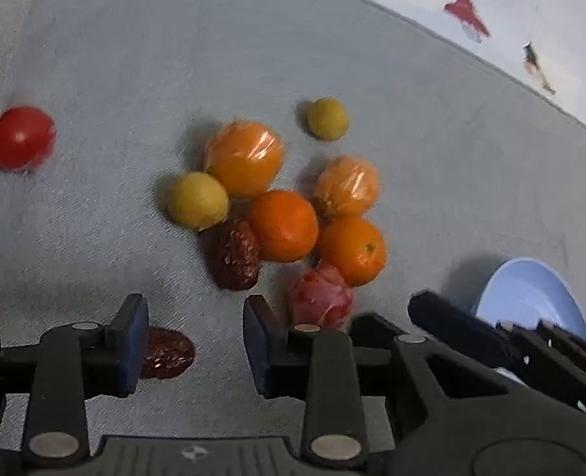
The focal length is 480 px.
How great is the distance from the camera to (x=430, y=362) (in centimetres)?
9.5

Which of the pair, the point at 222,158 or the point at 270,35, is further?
the point at 270,35

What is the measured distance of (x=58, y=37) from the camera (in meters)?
0.227

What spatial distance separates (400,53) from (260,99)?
0.176 metres

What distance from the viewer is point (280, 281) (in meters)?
0.249

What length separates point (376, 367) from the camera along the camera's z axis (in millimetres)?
101

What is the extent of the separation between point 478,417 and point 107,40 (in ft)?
0.857

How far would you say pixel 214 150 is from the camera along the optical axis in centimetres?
23.0

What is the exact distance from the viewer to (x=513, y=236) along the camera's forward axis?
384 mm

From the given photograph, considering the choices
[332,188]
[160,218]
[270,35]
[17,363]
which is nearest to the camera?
[17,363]

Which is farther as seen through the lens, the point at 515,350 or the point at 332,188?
the point at 332,188

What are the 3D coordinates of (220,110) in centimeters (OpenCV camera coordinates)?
(-4.1, -7.3, 26.8)

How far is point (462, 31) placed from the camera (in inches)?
19.11

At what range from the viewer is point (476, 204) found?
0.370 metres

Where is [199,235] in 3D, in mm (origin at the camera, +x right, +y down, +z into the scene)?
(-46, -1, 232)

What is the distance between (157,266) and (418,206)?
0.629ft

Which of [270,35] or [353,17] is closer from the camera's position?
[270,35]

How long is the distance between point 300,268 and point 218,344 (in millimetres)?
64

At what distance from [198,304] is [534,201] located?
0.354 m

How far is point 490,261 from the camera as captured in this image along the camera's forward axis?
1.155 ft

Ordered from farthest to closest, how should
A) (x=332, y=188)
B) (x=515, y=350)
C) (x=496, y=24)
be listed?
1. (x=496, y=24)
2. (x=332, y=188)
3. (x=515, y=350)

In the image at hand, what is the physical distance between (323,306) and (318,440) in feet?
0.539

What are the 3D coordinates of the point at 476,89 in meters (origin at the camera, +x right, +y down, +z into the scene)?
(0.191, -0.142, 0.446)
